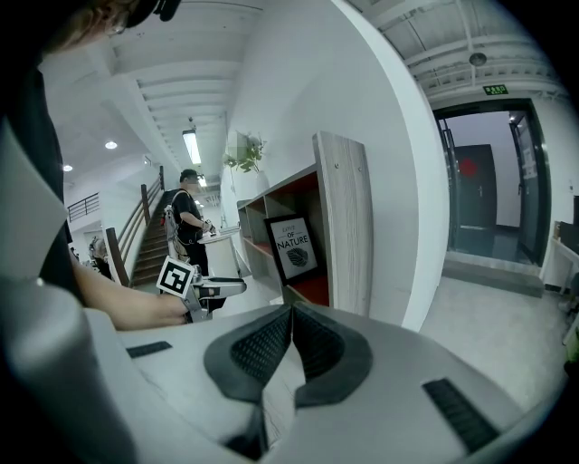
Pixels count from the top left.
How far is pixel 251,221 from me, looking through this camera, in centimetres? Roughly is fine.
69 centimetres
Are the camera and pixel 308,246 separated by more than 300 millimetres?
Yes
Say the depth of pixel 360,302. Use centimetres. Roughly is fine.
27 centimetres
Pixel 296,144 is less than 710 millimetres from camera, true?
Yes
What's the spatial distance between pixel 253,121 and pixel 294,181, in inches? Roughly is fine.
31 inches
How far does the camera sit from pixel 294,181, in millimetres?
251 millimetres
